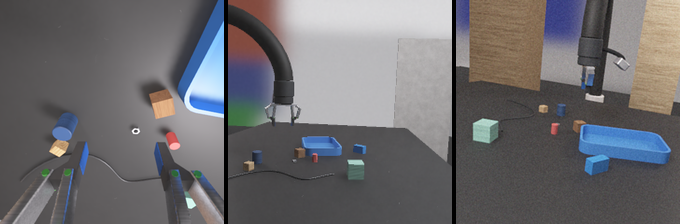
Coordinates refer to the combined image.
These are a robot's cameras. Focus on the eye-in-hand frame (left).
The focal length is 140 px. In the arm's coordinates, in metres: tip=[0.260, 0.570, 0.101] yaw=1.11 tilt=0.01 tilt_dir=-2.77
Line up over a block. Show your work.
Block: pixel (162, 103)
Spot straight below the gripper: (122, 90)
Gap right in the image ≈ 0.057 m
Gap up in the image ≈ -0.007 m
Image right, in the arm's axes = (cos(yaw), sin(yaw)) = (cos(1.11), sin(1.11)) = (0.445, 0.896)
Image up, in the arm's axes = (-sin(yaw), cos(yaw)) = (-0.896, 0.445)
Move = gap right · image right + gap up · image up = 0.057 · (0.445, 0.896) + (-0.007) · (-0.896, 0.445) = (0.032, 0.048) m
Target = tip + move = (0.260, 0.570) + (0.032, 0.048) = (0.292, 0.618) m
Length of the move = √(0.032² + 0.048²) = 0.058 m
Lined up to begin with (within 0.02 m)? 0.058 ≥ 0.02, so no
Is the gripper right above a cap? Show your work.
Cap: pixel (173, 140)
Spot straight below the gripper: (122, 90)
Gap right in the image ≈ 0.091 m
Gap up in the image ≈ -0.087 m
Image right, in the arm's axes = (cos(yaw), sin(yaw)) = (cos(1.11), sin(1.11)) = (0.445, 0.896)
Image up, in the arm's axes = (-sin(yaw), cos(yaw)) = (-0.896, 0.445)
Move = gap right · image right + gap up · image up = 0.091 · (0.445, 0.896) + (-0.087) · (-0.896, 0.445) = (0.118, 0.043) m
Target = tip + move = (0.260, 0.570) + (0.118, 0.043) = (0.378, 0.613) m
Length of the move = √(0.118² + 0.043²) = 0.126 m
Lined up (within 0.02 m)? 0.126 ≥ 0.02, so no
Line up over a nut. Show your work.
Nut: pixel (136, 131)
Spot straight below the gripper: (122, 90)
Gap right in the image ≈ 0.027 m
Gap up in the image ≈ -0.085 m
Image right, in the arm's axes = (cos(yaw), sin(yaw)) = (cos(1.11), sin(1.11)) = (0.445, 0.896)
Image up, in the arm's axes = (-sin(yaw), cos(yaw)) = (-0.896, 0.445)
Move = gap right · image right + gap up · image up = 0.027 · (0.445, 0.896) + (-0.085) · (-0.896, 0.445) = (0.088, -0.014) m
Target = tip + move = (0.260, 0.570) + (0.088, -0.014) = (0.348, 0.556) m
Length of the move = √(0.088² + (-0.014)²) = 0.089 m
Lined up to begin with (within 0.02 m)? 0.089 ≥ 0.02, so no
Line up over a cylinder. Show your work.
Cylinder: pixel (65, 127)
Spot straight below the gripper: (122, 90)
Gap right in the image ≈ -0.087 m
Gap up in the image ≈ -0.045 m
Image right, in the arm's axes = (cos(yaw), sin(yaw)) = (cos(1.11), sin(1.11)) = (0.445, 0.896)
Image up, in the arm's axes = (-sin(yaw), cos(yaw)) = (-0.896, 0.445)
Move = gap right · image right + gap up · image up = -0.087 · (0.445, 0.896) + (-0.045) · (-0.896, 0.445) = (0.002, -0.098) m
Target = tip + move = (0.260, 0.570) + (0.002, -0.098) = (0.262, 0.472) m
Length of the move = √(0.002² + (-0.098)²) = 0.098 m
Lined up to begin with (within 0.02 m)? 0.098 ≥ 0.02, so no
